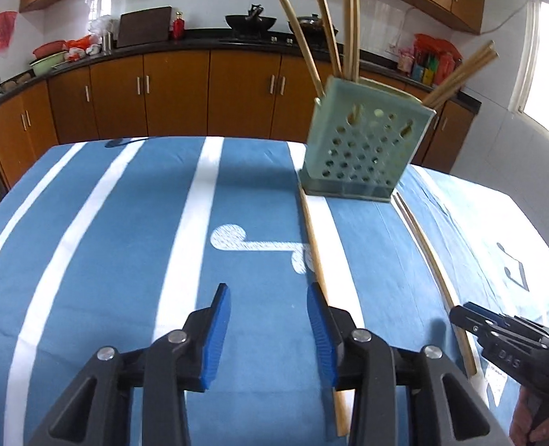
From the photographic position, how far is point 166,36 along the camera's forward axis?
122.5 cm

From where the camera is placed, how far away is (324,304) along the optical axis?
97 mm

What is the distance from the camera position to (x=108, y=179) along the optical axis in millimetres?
263

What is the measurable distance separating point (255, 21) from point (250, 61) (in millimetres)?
291

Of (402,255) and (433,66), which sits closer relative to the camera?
(402,255)

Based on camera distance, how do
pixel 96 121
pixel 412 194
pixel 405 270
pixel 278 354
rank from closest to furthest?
pixel 278 354, pixel 405 270, pixel 412 194, pixel 96 121

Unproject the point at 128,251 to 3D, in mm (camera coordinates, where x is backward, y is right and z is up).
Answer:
(-191, -131, -25)

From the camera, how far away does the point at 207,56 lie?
1.034m

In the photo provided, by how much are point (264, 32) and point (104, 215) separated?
58.84 inches

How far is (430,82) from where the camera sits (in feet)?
4.639

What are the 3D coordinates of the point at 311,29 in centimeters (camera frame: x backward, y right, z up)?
(-111.6, 22.8, 115.2)

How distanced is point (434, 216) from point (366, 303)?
8.45 inches

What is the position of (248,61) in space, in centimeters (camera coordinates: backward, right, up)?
(-108.7, -13.3, 84.9)

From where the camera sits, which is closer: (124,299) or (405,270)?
(124,299)

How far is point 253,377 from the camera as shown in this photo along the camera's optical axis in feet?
0.445

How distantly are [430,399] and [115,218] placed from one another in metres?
0.276

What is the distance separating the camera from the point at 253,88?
1195 millimetres

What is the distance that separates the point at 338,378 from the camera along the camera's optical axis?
6.1cm

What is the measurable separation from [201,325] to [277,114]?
4.613 ft

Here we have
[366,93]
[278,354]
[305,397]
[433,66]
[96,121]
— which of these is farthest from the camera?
[433,66]

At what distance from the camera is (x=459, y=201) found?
37.0 centimetres

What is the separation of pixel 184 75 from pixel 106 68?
1.640ft

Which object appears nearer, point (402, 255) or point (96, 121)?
point (402, 255)
